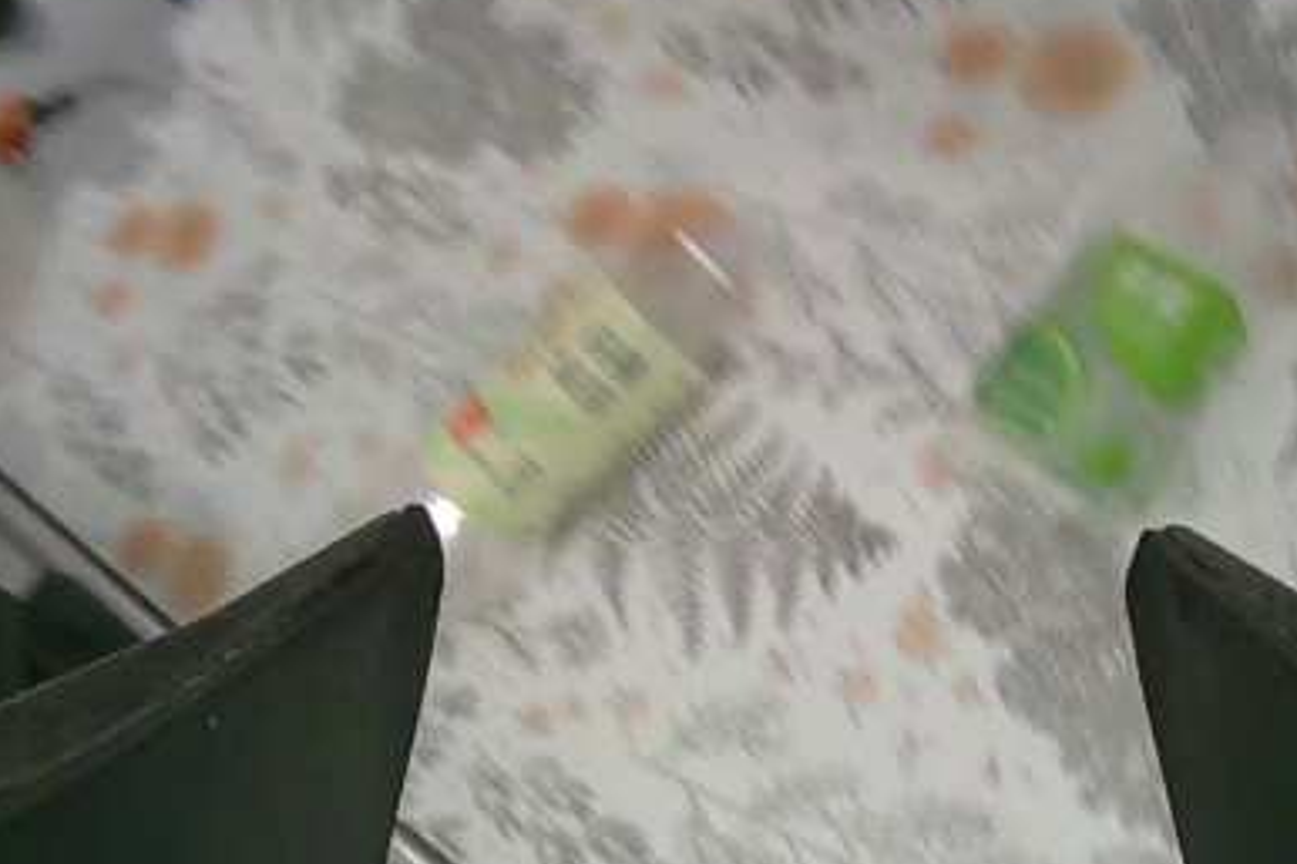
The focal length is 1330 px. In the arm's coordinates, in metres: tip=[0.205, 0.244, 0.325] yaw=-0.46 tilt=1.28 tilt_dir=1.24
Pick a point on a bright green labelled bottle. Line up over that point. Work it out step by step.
Bright green labelled bottle: pixel (1110, 358)
Going straight down, the gripper lands at: (1168, 782)
Error right in the image: about 0.002 m
Error up in the image: about 0.120 m
Image right, in the arm's axes = (cos(yaw), sin(yaw)) = (cos(-0.46), sin(-0.46)) = (0.896, -0.444)
Image up, in the arm's axes = (-sin(yaw), cos(yaw)) = (0.444, 0.896)
Move = error right * image right + error up * image up = 0.002 * (0.896, -0.444) + 0.120 * (0.444, 0.896) = (0.055, 0.107) m
Goal = tip + move = (0.205, 0.244) + (0.055, 0.107) = (0.260, 0.351) m
Length of the move = sqrt(0.055^2 + 0.107^2) = 0.120 m
Lined up already (within 0.02 m)? 0.120 >= 0.02, so no
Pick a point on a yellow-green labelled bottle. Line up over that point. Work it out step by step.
Yellow-green labelled bottle: pixel (559, 418)
Going straight down, the gripper lands at: (1168, 782)
Error right in the image: about -0.197 m
Error up in the image: about 0.128 m
Image right, in the arm's axes = (cos(yaw), sin(yaw)) = (cos(-0.46), sin(-0.46)) = (0.896, -0.444)
Image up, in the arm's axes = (-sin(yaw), cos(yaw)) = (0.444, 0.896)
Move = error right * image right + error up * image up = -0.197 * (0.896, -0.444) + 0.128 * (0.444, 0.896) = (-0.120, 0.202) m
Goal = tip + move = (0.205, 0.244) + (-0.120, 0.202) = (0.085, 0.446) m
Length of the move = sqrt((-0.120)^2 + 0.202^2) = 0.235 m
Lined up already (within 0.02 m)? 0.235 >= 0.02, so no
